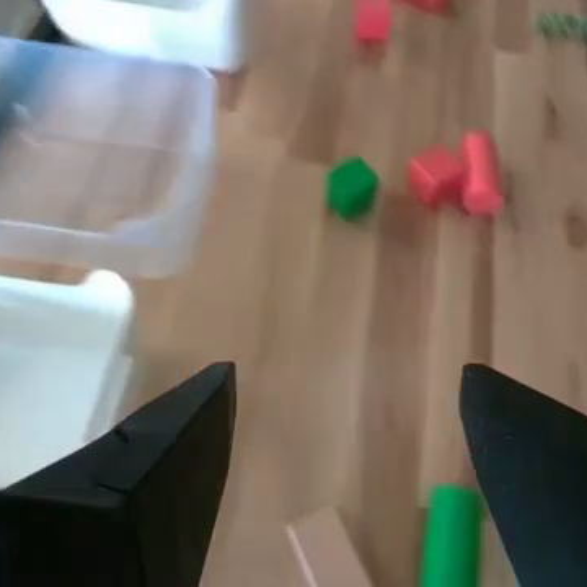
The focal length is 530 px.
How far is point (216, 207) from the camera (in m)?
0.410
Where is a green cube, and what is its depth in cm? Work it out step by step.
Location: (353, 185)
Edges: (353, 157), (353, 220)
Size in the image = 220 − 157 = 63 px
Physical size ≈ 4.8 cm
Distance = focal length × physical size / size in the image = 530 × 4.8 / 63 = 40.4 cm
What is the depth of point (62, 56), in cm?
48.4
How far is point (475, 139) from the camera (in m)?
0.419
